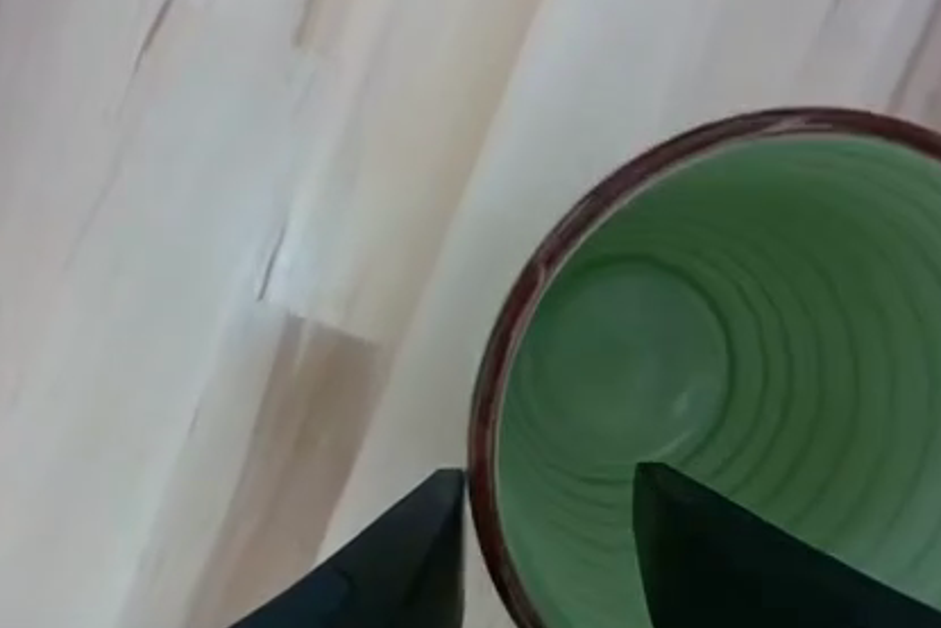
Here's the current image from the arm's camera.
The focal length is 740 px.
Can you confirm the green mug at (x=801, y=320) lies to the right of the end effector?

Yes

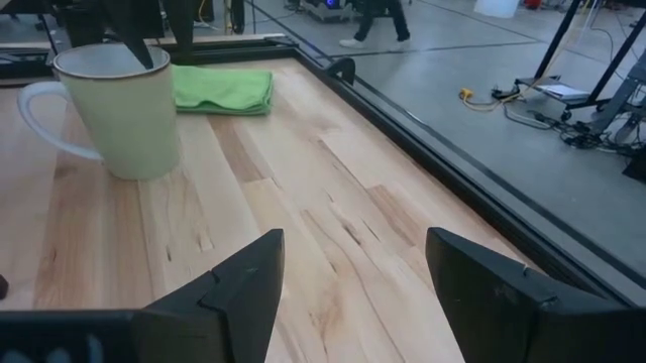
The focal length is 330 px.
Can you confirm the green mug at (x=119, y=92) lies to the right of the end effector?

No

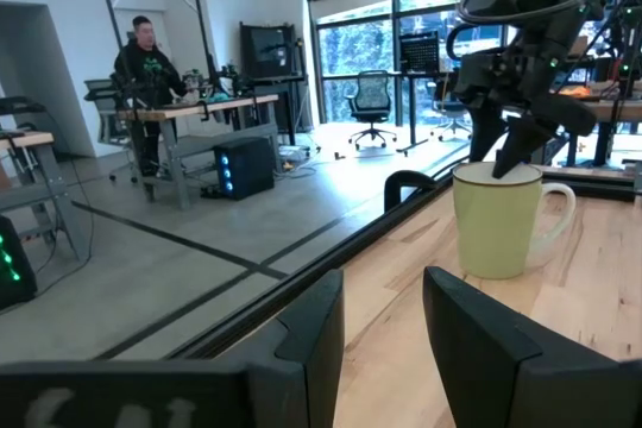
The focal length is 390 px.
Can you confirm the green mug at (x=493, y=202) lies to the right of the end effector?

Yes

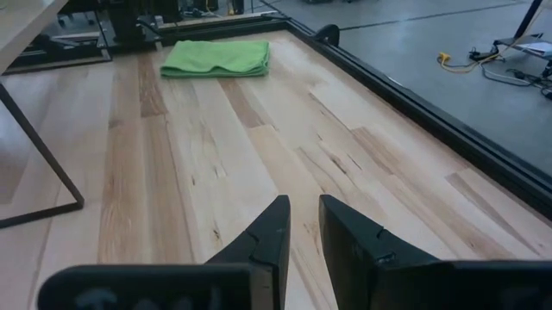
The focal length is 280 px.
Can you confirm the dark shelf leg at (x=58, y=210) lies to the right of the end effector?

No

